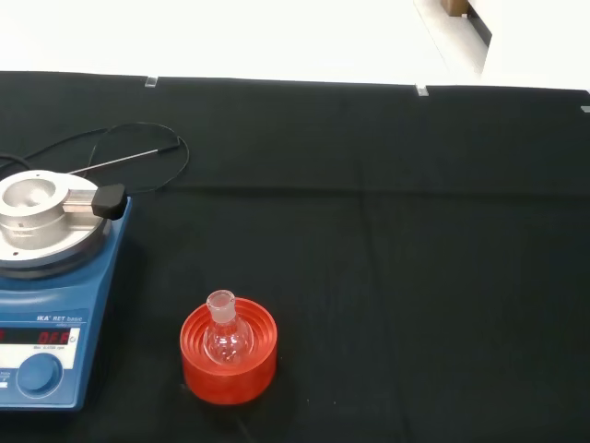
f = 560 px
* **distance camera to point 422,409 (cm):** 55.3
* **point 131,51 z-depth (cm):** 221.3
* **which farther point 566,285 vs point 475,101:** point 475,101
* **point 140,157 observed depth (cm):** 84.3
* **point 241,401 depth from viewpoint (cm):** 54.3
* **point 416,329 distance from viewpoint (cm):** 62.7
